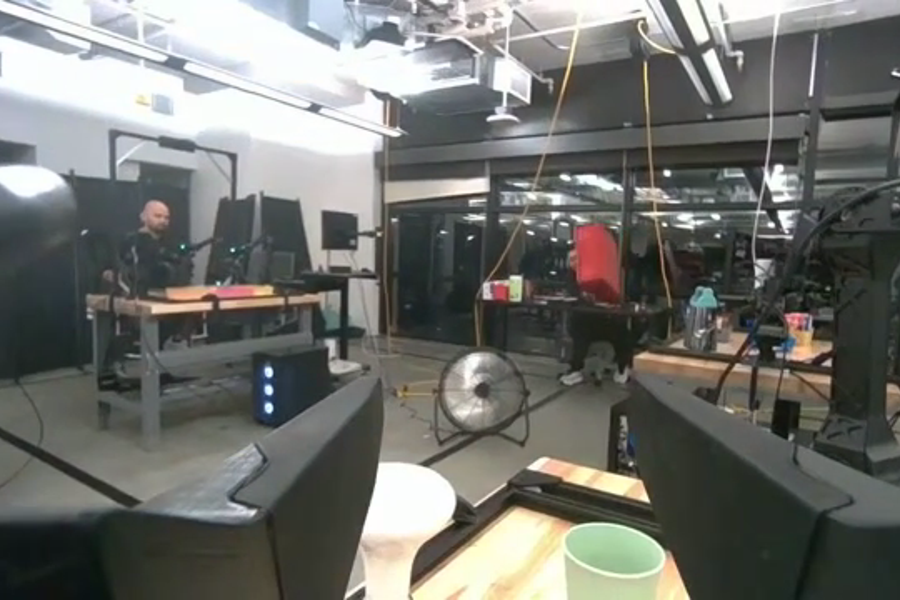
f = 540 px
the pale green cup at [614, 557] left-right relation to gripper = right
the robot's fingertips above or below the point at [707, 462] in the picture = above
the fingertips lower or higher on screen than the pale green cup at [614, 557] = higher
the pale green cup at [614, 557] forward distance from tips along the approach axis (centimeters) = 26
